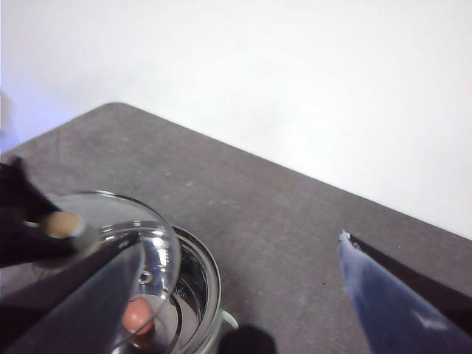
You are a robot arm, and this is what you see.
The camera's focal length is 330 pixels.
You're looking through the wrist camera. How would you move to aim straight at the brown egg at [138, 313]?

140 mm to the left; 267 mm down

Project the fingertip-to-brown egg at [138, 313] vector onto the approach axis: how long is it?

242 mm

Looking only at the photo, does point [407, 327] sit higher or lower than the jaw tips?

lower

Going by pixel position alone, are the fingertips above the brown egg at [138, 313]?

yes

